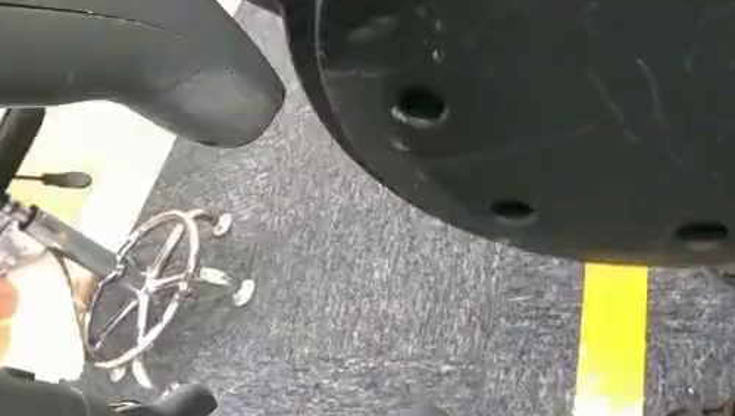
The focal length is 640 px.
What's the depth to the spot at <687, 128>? 10 cm or so.
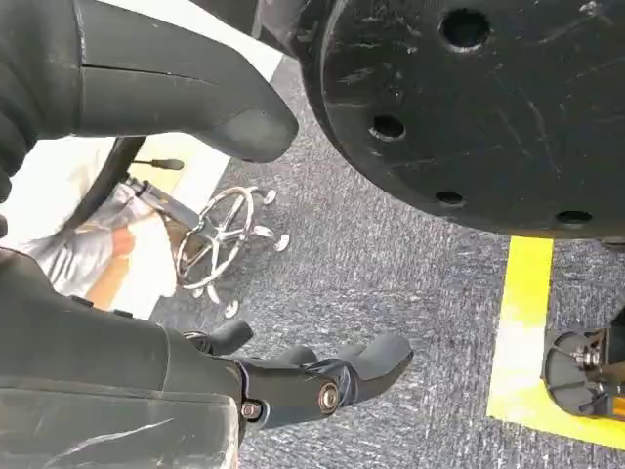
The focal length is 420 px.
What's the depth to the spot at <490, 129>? 10 cm or so.
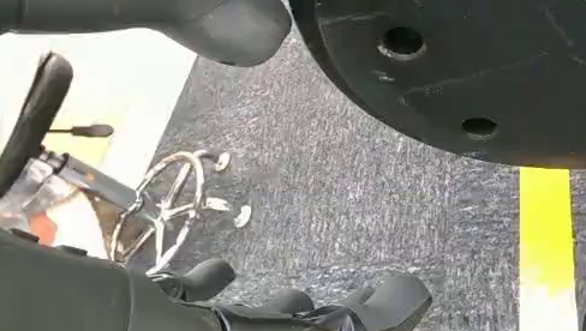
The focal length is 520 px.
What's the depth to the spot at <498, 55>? 10 cm or so.
